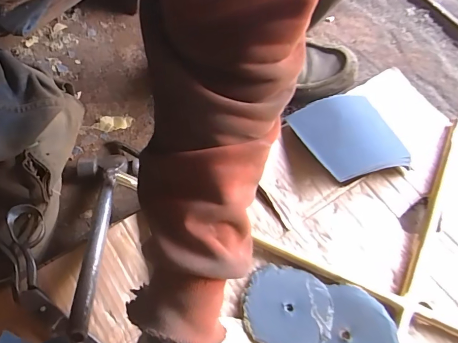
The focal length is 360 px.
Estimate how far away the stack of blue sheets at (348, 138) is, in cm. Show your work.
Edges: (286, 118), (409, 167)
Physical size ≈ 18.4 cm
Apparent size = sqrt((409 - 286)^2 + (167 - 118)^2) = 132 px
Depth = focal length * physical size / apparent size = 360 * 18.4 / 132 = 50.2 cm
